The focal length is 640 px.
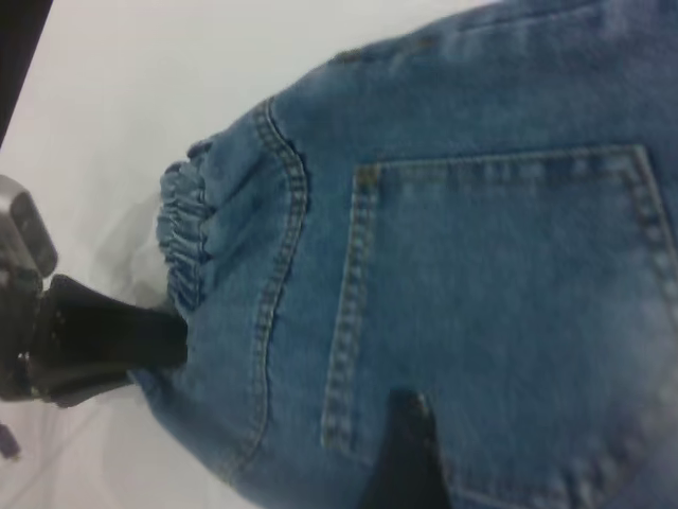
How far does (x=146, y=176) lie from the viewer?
1.374 ft

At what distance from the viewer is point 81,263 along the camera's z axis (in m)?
0.452

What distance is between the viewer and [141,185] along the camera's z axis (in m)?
0.421

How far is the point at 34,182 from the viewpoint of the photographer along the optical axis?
1.699 feet

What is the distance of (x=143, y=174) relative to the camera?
1.382ft
